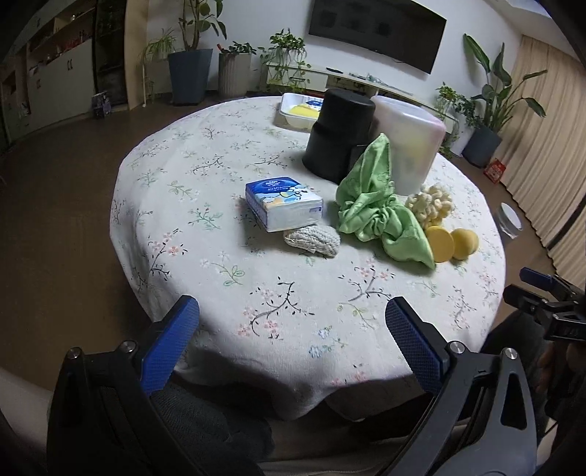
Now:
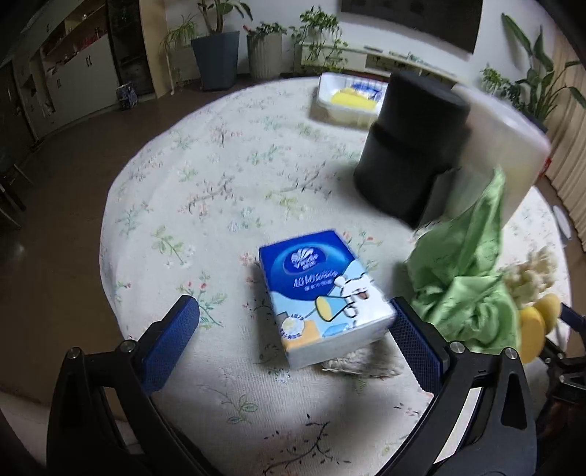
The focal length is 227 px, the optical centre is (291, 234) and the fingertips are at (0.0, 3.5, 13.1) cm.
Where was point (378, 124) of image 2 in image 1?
[317, 122]
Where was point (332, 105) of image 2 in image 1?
[290, 115]
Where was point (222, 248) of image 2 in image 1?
[218, 191]
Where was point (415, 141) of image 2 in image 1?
[337, 129]
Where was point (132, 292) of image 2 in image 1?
[154, 216]
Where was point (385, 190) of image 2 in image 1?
[321, 163]
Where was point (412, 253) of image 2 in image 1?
[337, 190]
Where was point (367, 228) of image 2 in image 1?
[310, 183]
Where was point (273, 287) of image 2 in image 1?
[256, 192]
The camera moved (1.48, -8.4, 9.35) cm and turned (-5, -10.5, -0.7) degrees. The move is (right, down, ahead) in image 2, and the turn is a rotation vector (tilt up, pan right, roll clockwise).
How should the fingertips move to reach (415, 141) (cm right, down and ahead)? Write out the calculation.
Same point in image 1: (337, 129)
Lens distortion: too large to triangulate
Estimated depth ~ 13.7 cm
Right of the camera ~ 9.0 cm
Down from the camera ~ -6.8 cm
Offset = (right, down, depth) - fingertips = (9.0, -6.8, 13.7) - (0.0, 3.5, 13.1) = (9.0, -10.3, 0.6) cm
Is that point where the fingertips would close? no
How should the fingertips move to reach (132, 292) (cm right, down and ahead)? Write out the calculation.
Same point in image 1: (154, 216)
Lens distortion: too large to triangulate
Estimated depth ~ 13.6 cm
Right of the camera ~ -12.1 cm
Down from the camera ~ 4.4 cm
Offset = (right, down, depth) - fingertips = (-12.1, 4.4, 13.6) - (0.0, 3.5, 13.1) = (-12.1, 0.9, 0.5) cm
Is that point where the fingertips would close? no
